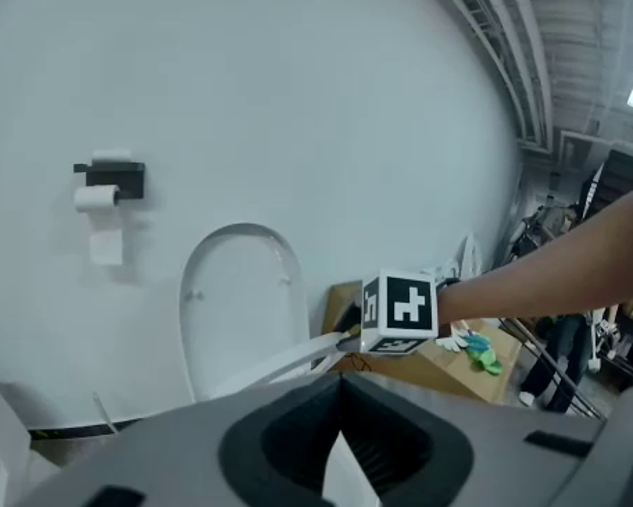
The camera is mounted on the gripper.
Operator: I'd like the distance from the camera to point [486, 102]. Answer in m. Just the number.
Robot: 1.255
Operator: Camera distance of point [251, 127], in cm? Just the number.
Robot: 58.3
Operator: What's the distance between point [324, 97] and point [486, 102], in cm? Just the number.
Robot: 170.1
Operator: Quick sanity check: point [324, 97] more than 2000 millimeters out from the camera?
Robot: no
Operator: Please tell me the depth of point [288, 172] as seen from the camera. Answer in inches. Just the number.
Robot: 27.3
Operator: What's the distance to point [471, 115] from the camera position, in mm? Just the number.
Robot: 1183
